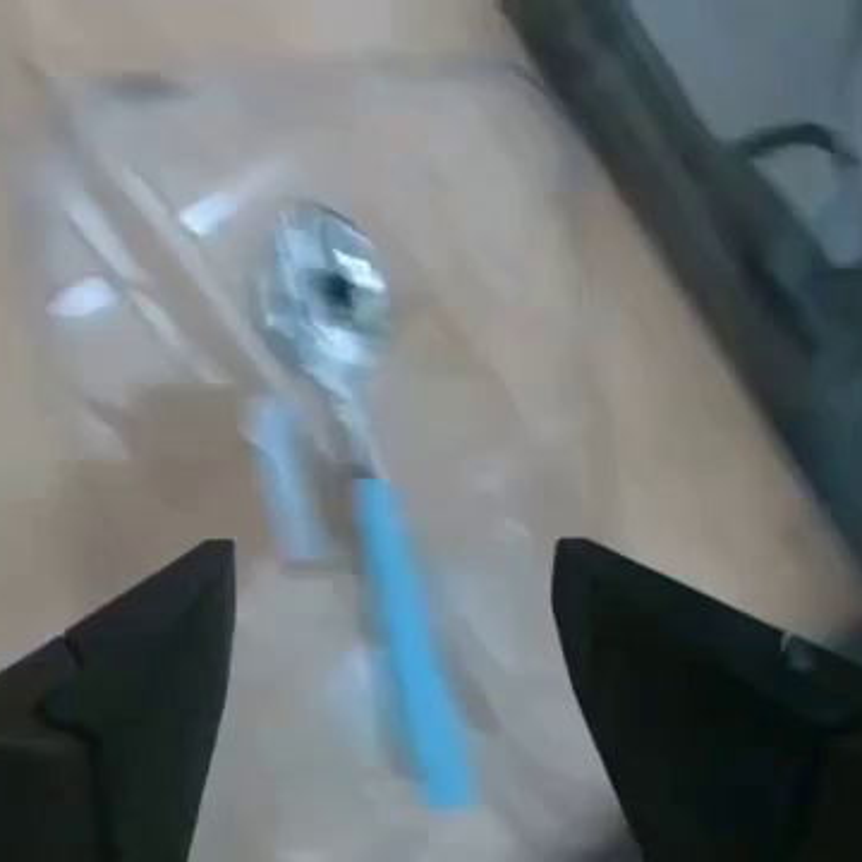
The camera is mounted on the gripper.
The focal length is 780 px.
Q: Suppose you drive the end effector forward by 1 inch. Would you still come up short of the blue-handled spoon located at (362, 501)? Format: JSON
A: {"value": true}
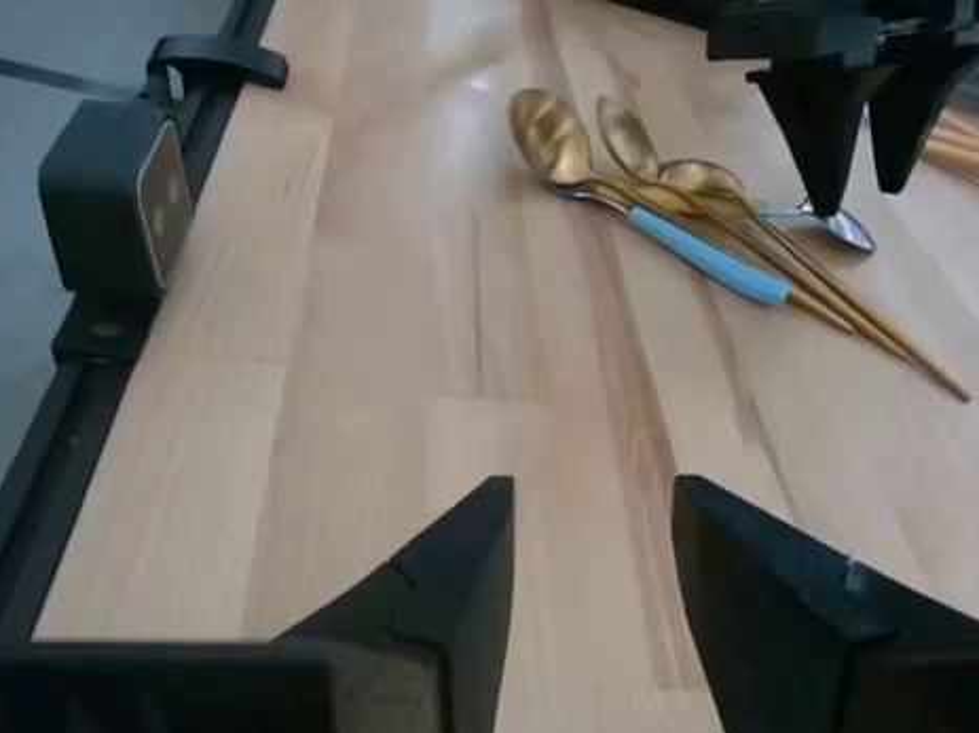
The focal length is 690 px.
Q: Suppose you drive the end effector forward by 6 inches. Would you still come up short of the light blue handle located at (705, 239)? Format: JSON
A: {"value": true}
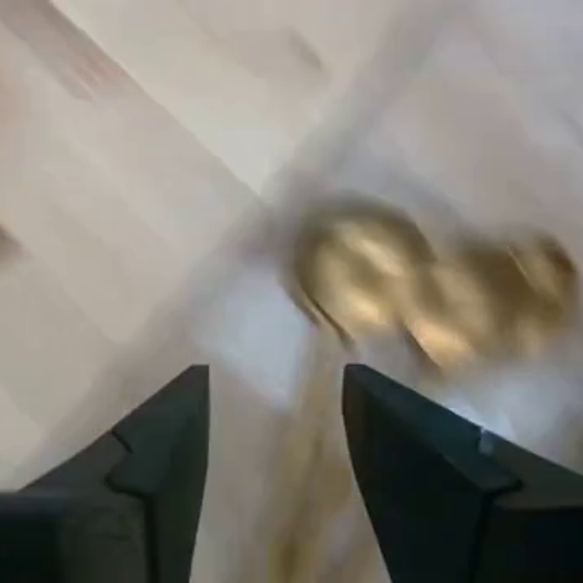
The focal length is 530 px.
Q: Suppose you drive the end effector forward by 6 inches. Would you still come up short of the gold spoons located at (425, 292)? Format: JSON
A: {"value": false}
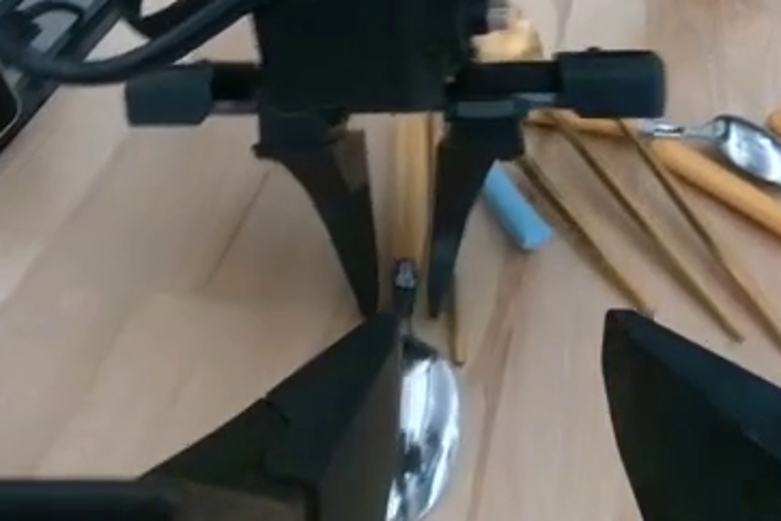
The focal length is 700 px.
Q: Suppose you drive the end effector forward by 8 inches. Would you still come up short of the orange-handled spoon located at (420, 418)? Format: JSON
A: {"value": false}
